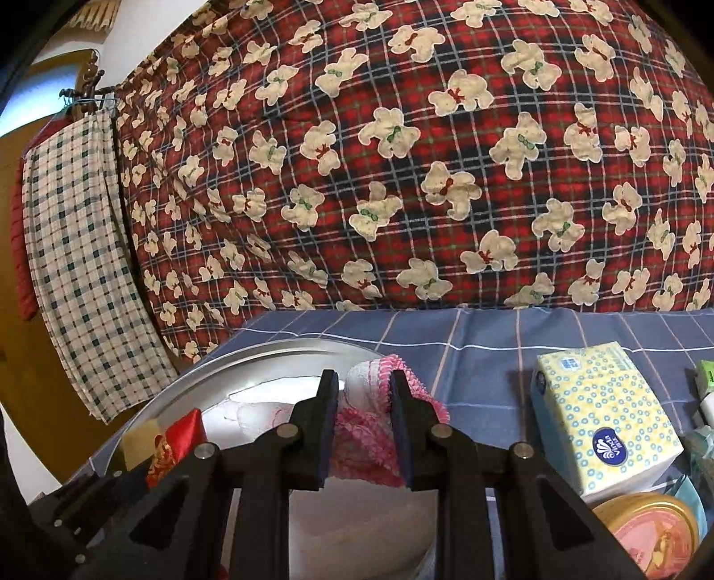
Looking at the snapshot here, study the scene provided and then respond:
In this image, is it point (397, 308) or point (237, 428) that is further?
point (397, 308)

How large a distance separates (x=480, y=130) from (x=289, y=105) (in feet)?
0.85

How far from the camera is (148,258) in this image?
2.025 ft

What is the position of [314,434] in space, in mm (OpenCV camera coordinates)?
(-14, 40, 78)

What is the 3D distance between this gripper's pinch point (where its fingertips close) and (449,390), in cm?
15.3

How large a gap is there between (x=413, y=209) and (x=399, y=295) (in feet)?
0.44

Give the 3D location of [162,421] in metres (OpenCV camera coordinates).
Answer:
(-0.201, 0.116, 0.206)

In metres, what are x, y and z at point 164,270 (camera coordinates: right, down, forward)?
(-0.547, -0.104, 0.622)

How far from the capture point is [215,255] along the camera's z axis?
0.56m

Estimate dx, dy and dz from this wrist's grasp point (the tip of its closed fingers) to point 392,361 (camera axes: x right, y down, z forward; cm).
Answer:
(1.5, -1.0, 0.4)

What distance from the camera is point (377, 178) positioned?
1.044ft

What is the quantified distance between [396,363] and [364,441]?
0.04 m

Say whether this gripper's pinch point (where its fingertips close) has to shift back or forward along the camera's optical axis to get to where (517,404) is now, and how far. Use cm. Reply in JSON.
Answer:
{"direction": "forward", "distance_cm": 7.8}

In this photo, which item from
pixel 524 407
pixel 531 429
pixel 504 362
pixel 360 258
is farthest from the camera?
pixel 360 258

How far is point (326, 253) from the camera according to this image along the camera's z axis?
407 mm

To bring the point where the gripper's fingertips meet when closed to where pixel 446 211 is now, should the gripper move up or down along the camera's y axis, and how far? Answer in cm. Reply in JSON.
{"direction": "up", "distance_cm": 15.5}

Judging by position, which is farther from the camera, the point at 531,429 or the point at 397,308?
the point at 397,308

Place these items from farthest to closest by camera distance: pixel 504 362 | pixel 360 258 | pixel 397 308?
pixel 397 308 > pixel 360 258 > pixel 504 362

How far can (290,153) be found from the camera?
13.41 inches

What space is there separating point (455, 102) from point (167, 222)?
0.69m

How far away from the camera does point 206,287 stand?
59.9cm

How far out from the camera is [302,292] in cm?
50.0

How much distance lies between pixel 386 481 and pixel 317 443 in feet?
0.16

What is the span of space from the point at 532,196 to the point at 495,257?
96mm

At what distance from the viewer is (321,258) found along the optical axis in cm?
41.9

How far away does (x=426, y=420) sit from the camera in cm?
8.6

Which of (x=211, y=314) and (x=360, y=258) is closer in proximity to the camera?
(x=360, y=258)
